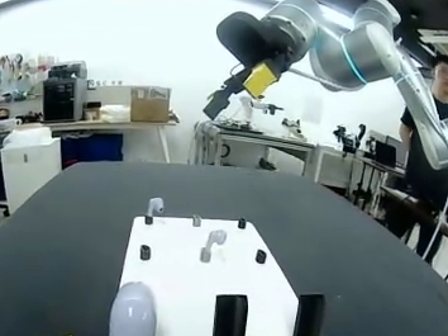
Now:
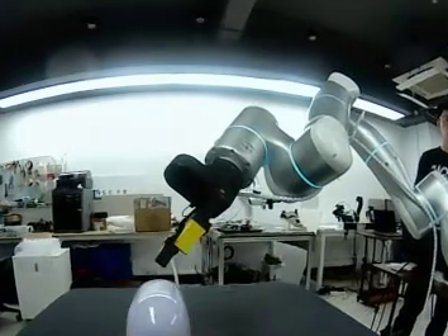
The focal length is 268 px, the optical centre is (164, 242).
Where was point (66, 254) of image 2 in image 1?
[56, 143]
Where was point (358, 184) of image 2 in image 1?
[360, 114]
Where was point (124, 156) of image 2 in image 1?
[122, 47]
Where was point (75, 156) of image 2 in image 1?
[69, 47]
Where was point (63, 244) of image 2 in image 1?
[54, 134]
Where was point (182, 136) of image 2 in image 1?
[186, 32]
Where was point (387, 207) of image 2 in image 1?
[388, 142]
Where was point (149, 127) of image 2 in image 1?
[152, 21]
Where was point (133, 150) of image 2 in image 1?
[132, 42]
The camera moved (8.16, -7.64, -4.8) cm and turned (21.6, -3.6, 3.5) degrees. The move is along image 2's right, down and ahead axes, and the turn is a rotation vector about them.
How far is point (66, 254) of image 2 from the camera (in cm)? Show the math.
Same point in image 1: (56, 143)
Lens distortion: too large to triangulate
Depth ≈ 230.3 cm
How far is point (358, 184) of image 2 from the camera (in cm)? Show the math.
Same point in image 1: (360, 114)
Lens distortion: too large to triangulate
Depth ≈ 295.2 cm
